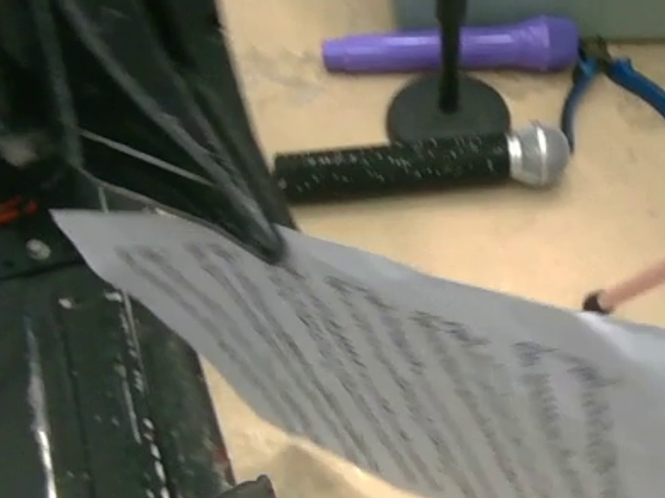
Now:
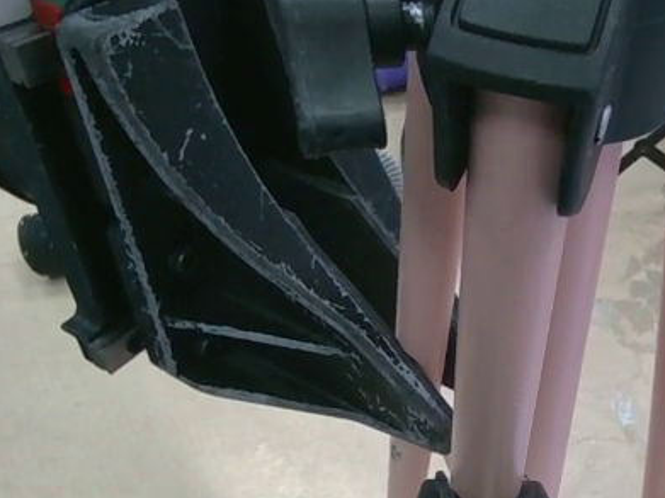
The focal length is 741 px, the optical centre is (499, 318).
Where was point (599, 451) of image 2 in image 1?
out of view
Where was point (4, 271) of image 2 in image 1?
hidden
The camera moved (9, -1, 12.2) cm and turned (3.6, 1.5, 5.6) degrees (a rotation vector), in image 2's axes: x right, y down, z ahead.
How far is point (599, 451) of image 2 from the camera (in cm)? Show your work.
Match in image 1: out of view, so can't triangulate
Depth ≈ 40.3 cm
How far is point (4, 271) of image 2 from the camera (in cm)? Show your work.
Match in image 1: hidden, so can't triangulate
Depth ≈ 46.8 cm
